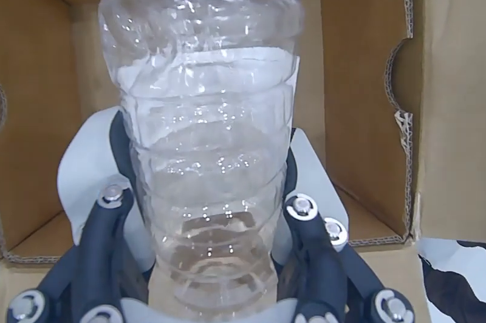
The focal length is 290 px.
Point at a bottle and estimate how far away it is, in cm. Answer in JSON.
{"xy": [200, 25], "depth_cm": 7.6}
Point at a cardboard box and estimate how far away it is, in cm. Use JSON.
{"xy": [454, 18], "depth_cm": 16.3}
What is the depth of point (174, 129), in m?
0.085
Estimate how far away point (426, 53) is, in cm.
17.4
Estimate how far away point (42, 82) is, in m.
0.255
